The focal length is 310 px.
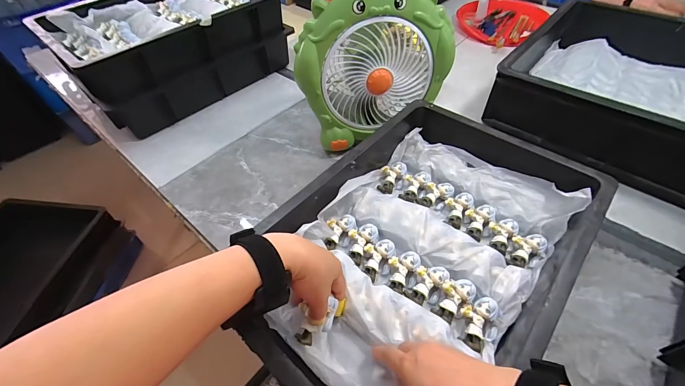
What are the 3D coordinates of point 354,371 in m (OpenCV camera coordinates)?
(0.013, 0.198, 0.344)

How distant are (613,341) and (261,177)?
1.757 ft

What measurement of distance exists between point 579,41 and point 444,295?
0.696m

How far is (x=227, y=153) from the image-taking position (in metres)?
0.587

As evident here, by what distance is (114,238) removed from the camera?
4.241ft

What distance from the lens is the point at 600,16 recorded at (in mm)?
663

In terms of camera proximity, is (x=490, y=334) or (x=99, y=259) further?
(x=99, y=259)

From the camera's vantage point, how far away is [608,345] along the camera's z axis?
36.5 cm

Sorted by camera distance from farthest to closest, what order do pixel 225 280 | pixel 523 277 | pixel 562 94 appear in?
pixel 562 94 > pixel 523 277 > pixel 225 280

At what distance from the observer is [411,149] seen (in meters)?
0.541

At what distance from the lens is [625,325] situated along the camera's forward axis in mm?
380

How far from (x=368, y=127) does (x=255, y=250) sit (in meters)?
0.364

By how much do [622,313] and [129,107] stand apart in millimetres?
835

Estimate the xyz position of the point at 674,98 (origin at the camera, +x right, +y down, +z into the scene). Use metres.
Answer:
(0.616, -0.175, 0.577)

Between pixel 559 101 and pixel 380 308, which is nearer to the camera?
pixel 380 308

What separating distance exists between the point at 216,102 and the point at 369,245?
1.639 ft

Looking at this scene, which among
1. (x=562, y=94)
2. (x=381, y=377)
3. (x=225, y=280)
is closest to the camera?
(x=225, y=280)

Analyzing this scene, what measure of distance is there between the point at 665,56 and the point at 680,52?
0.021 metres

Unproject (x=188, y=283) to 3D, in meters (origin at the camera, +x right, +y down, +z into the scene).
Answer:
(-0.103, 0.060, 0.208)

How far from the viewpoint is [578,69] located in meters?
0.661

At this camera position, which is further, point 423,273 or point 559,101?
point 559,101

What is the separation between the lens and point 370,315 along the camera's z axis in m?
0.363

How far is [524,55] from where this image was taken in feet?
1.886
